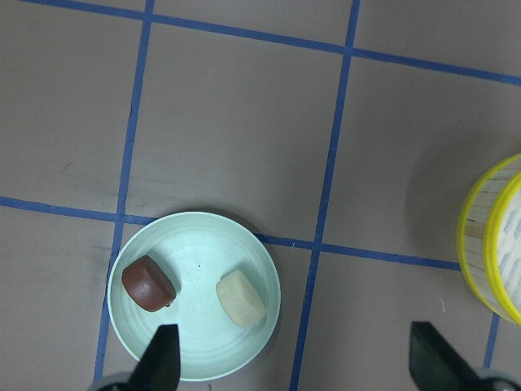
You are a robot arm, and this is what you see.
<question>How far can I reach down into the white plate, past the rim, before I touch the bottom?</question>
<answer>0.023 m</answer>
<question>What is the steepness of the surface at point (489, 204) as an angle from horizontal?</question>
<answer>89 degrees</answer>
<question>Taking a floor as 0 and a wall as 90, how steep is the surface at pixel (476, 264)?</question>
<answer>89 degrees</answer>
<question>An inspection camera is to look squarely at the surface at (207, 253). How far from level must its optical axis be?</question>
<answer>90 degrees</answer>
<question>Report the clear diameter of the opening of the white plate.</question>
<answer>0.191 m</answer>
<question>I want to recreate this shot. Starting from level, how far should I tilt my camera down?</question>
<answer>87 degrees</answer>
